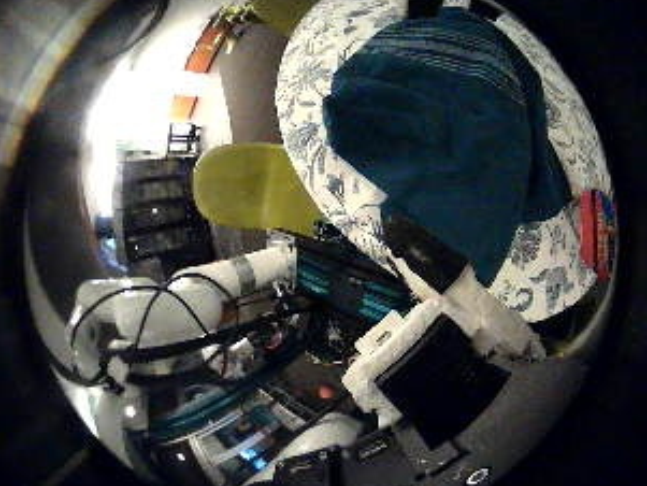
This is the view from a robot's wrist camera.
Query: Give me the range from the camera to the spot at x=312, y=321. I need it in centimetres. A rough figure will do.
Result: The estimated depth of the spot at x=312, y=321 from the camera is 58 centimetres.
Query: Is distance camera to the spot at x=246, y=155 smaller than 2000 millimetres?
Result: yes
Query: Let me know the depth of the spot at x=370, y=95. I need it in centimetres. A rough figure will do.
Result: The range from the camera to the spot at x=370, y=95 is 16 centimetres.
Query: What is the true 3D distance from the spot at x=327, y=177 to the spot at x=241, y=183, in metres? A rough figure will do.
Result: The spot at x=327, y=177 and the spot at x=241, y=183 sit about 0.74 metres from each other.
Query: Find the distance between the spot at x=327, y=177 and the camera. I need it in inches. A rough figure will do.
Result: In this image, the depth of the spot at x=327, y=177 is roughly 11 inches.
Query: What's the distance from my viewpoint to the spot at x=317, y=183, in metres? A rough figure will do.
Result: The camera is separated from the spot at x=317, y=183 by 0.31 metres.
